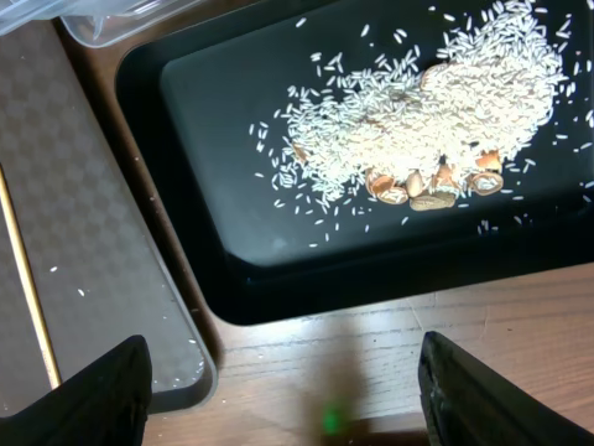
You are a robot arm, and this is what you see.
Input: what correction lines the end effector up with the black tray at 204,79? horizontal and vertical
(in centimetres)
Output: 4.7 left, 4.7 up
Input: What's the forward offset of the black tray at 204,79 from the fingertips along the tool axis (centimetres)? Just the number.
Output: 19.5
